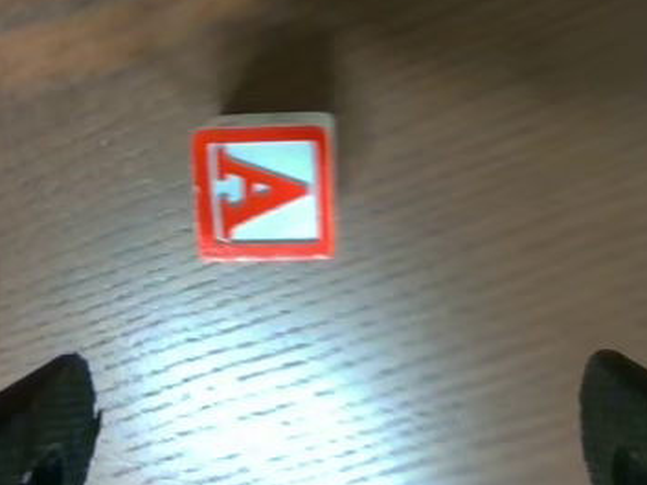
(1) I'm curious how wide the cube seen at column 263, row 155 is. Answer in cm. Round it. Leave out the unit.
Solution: 3
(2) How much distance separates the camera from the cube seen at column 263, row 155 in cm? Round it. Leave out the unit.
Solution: 13
